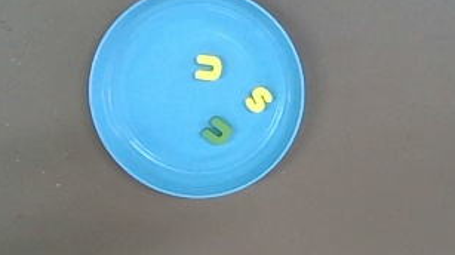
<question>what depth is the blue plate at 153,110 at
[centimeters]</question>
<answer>About 54.7 centimeters.</answer>
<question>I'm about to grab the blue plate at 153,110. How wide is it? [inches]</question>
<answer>roughly 7.7 inches</answer>
